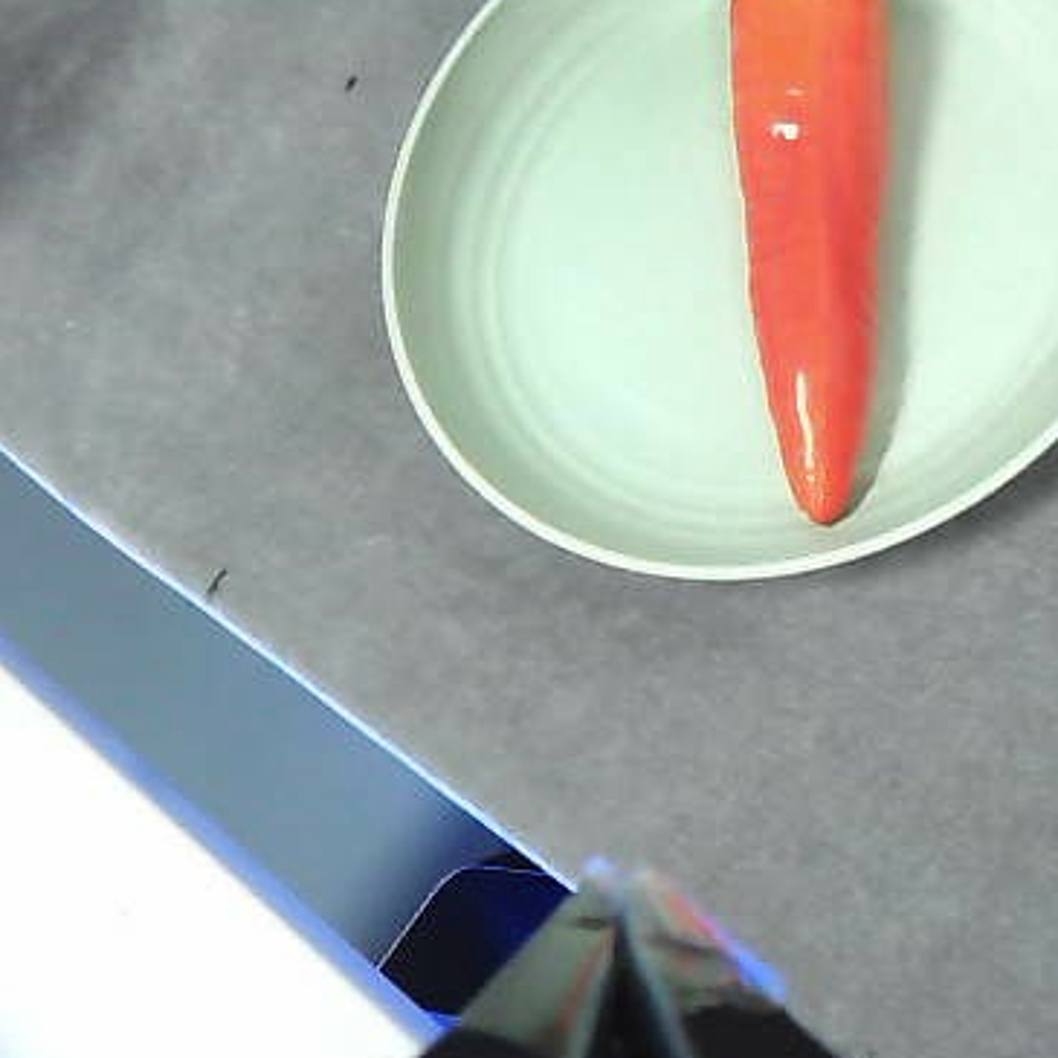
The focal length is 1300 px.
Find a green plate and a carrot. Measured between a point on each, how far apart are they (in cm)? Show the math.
Green plate: at (572, 285), depth ~ 35.9 cm
Carrot: at (807, 215), depth ~ 30.6 cm
Gap in the image plane ~ 5.7 cm
Depth gap = 35.9 - 30.6 = 5.3 cm
Straight-line distance = sqrt(gap in the image plane**2 + depth gap**2) = sqrt(5.7**2 + 5.3**2) = 7.8 cm
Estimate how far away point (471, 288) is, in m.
0.362
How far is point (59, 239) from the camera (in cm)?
42.3
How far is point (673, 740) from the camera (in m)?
0.323
